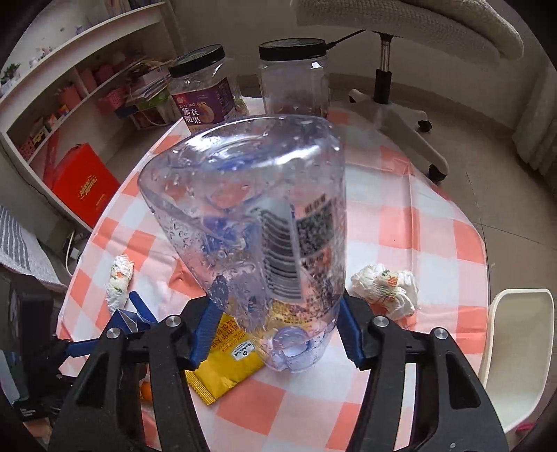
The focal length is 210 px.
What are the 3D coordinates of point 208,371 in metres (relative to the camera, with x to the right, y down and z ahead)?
(-0.068, 0.138, 0.164)

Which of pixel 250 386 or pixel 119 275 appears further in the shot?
pixel 119 275

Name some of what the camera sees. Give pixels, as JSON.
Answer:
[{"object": "clear wet plastic bottle", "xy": [251, 216]}, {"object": "red box", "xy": [87, 184]}, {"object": "white stool", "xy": [515, 341]}]

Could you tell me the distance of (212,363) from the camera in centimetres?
16.9

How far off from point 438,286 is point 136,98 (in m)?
1.30

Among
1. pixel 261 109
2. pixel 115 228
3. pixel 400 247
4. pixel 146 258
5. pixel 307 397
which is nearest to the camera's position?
pixel 307 397

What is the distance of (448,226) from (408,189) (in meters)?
0.07

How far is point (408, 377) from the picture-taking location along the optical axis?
5.48 inches

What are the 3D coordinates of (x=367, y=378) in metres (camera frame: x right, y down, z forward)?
(0.082, 0.140, 0.150)

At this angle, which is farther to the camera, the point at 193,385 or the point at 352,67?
the point at 352,67

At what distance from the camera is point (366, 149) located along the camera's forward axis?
293 millimetres

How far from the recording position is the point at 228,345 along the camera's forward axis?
6.98 inches

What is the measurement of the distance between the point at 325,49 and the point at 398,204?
22.8cm

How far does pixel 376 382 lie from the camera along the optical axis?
45mm

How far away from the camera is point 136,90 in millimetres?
767

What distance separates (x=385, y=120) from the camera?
55.9 centimetres

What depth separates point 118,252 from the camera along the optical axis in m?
0.26

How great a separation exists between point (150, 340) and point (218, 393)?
147 mm
